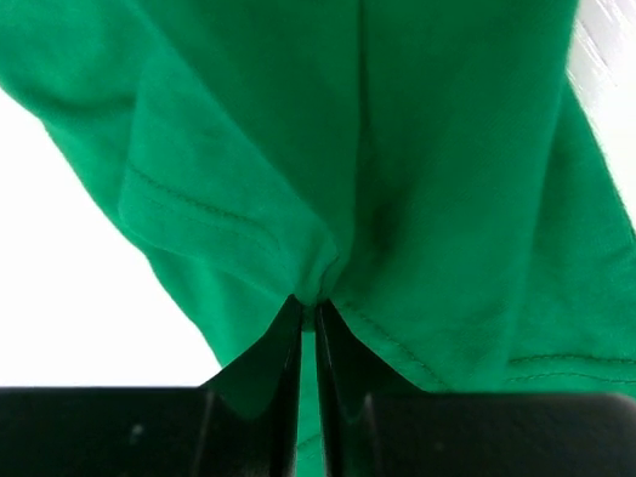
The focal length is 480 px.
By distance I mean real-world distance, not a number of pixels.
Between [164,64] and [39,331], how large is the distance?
23.3 cm

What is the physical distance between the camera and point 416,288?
0.129 m

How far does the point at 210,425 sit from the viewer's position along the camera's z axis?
0.035m

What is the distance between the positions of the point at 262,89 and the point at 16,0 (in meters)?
0.082

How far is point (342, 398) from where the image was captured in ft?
0.234

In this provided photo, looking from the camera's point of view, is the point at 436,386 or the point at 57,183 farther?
the point at 57,183

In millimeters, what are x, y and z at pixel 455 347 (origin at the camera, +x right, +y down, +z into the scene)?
(39, 31, 135)

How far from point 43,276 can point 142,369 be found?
0.070 m

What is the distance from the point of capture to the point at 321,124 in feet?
0.380

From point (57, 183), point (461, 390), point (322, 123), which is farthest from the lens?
point (57, 183)

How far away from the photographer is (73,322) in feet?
0.848

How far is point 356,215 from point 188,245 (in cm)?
5.8

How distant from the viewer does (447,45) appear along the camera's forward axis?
0.316 feet

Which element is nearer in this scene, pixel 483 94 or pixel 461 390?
pixel 483 94

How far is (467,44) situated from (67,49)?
11.1 centimetres

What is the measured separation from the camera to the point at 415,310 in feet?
0.436

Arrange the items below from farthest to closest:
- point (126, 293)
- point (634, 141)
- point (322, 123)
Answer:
point (126, 293) → point (322, 123) → point (634, 141)

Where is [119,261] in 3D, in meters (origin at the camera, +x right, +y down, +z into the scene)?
(-0.084, 0.010, 0.202)

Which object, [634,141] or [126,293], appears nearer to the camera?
[634,141]

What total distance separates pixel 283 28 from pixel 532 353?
0.346 ft

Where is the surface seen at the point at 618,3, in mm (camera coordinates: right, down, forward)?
(53, -42, 84)

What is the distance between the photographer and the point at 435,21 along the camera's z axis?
9.5cm

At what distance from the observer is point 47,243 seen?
0.220 meters
